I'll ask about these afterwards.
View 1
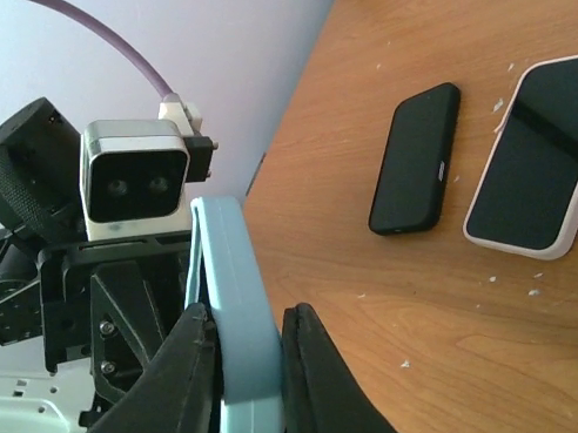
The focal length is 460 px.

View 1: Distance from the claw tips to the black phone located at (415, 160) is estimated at 364 mm.
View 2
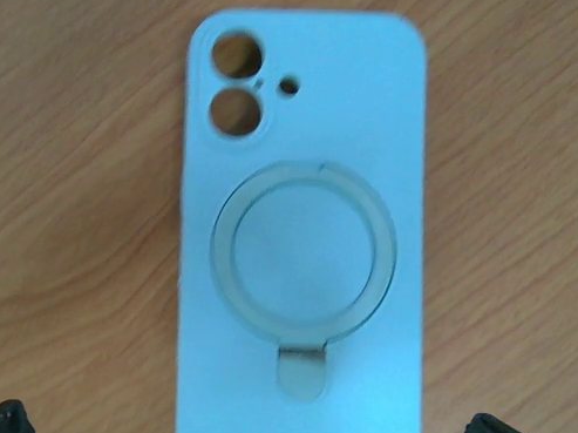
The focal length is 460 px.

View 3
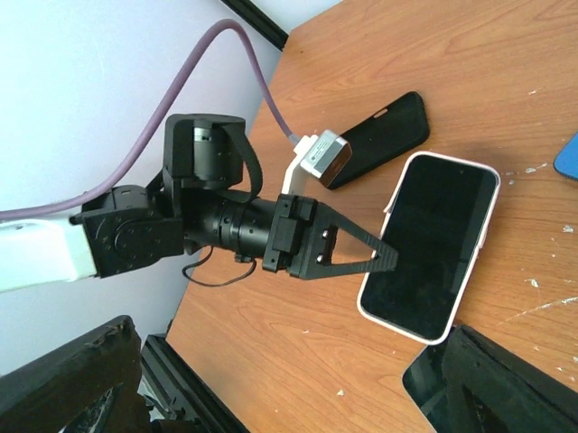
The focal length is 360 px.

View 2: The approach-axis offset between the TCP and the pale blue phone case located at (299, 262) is 57 mm.
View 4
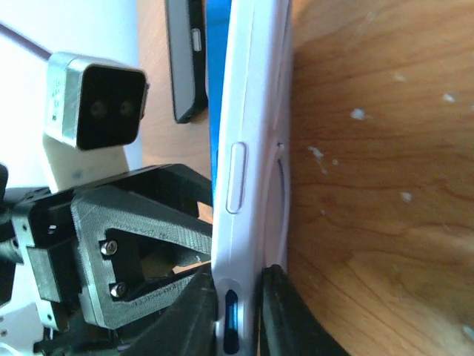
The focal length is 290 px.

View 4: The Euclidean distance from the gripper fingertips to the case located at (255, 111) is 55 mm.
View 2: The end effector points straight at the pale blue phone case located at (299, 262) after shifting 15 mm to the right and 10 mm up.
